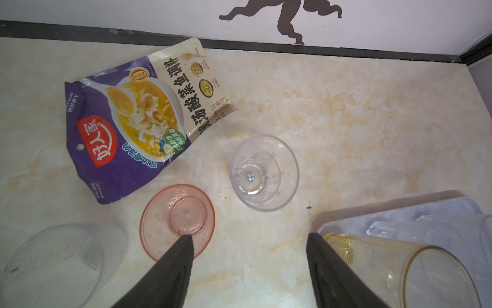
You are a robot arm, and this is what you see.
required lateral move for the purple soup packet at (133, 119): left
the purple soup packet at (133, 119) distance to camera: 25.4 cm
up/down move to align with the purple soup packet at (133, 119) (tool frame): 0.7 cm up
